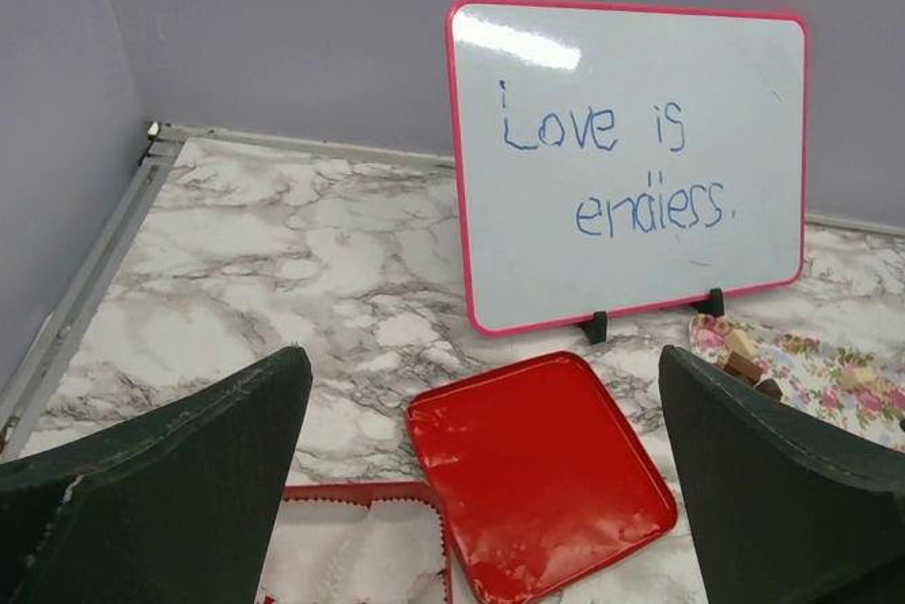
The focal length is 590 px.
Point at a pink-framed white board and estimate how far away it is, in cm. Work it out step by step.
Pixel: (627, 104)
Edge pixels: (624, 5), (646, 308)
Size in the image = √((646 - 624)² + (308 - 5)²) = 304 px
True size ≈ 29.6 cm
Depth = focal length · true size / size in the image = 590 · 29.6 / 304 = 57.4 cm
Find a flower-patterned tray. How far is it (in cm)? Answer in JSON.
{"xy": [803, 362], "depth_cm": 64.1}
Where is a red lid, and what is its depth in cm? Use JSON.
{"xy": [542, 475], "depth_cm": 48.6}
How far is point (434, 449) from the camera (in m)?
0.48
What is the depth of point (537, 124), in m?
0.54
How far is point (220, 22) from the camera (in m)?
0.62
